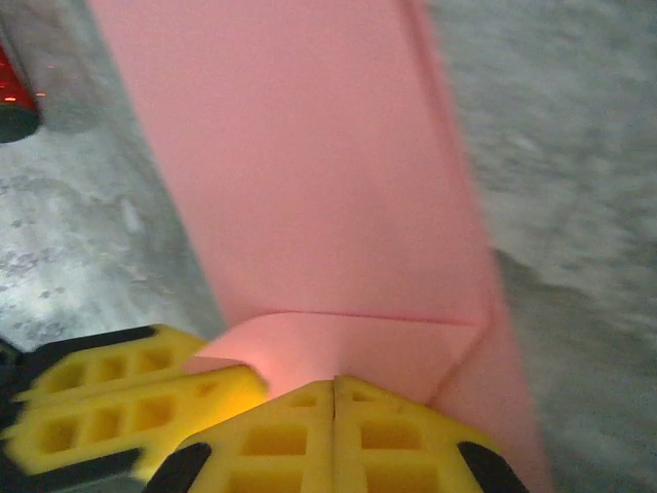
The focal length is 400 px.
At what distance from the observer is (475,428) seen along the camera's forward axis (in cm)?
6.7

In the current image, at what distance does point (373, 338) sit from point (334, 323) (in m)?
0.01

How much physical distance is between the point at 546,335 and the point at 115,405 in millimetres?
108

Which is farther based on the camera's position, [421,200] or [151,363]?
[151,363]

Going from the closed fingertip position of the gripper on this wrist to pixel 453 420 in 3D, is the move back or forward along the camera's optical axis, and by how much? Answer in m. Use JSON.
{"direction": "back", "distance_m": 0.023}

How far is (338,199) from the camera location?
76 millimetres

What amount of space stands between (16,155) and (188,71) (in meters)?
0.45

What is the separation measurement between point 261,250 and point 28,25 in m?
0.21

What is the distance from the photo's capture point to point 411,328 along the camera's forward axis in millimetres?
72

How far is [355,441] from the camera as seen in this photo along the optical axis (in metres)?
0.06

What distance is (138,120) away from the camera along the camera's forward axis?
0.455 ft

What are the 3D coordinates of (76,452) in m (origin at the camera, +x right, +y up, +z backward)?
(-0.063, -0.051, -0.098)

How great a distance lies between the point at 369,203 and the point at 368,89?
1.9cm

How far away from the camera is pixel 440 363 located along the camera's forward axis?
69 millimetres

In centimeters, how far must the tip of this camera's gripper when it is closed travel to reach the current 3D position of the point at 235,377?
3.6

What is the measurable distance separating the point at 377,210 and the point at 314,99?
2.3cm

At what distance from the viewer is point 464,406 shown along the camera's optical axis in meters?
0.07

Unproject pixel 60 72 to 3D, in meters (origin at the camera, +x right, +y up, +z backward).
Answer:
(-0.131, 0.085, -0.193)

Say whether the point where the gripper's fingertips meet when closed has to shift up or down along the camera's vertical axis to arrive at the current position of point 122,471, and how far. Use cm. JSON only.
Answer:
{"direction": "down", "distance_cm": 1.8}

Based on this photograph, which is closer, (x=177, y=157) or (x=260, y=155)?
(x=260, y=155)

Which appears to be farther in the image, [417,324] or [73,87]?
[73,87]

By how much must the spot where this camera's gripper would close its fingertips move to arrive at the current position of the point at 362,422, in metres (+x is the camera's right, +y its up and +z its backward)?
(0.005, 0.004, 0.023)

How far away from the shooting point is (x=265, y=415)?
2.87 inches

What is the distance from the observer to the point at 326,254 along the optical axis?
3.29 inches

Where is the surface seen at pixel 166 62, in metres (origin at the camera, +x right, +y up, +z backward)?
(-0.045, 0.051, -0.109)

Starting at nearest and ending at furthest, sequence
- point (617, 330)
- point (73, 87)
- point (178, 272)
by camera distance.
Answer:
point (617, 330), point (178, 272), point (73, 87)

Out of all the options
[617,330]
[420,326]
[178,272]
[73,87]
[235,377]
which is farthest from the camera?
[73,87]
